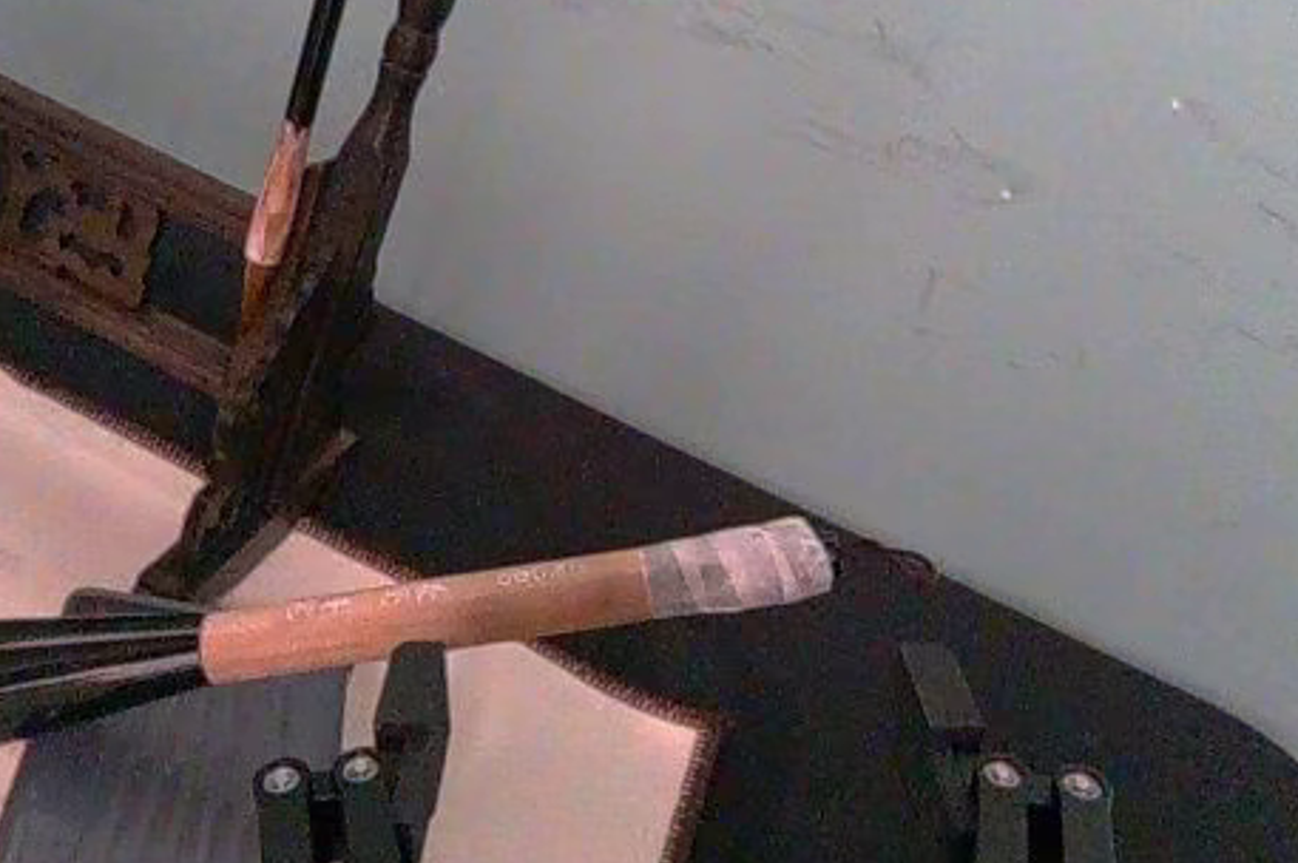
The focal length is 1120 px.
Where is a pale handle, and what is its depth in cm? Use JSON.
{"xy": [776, 563], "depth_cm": 19.9}
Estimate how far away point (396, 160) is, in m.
0.275
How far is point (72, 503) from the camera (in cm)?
32.4
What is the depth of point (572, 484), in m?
0.426
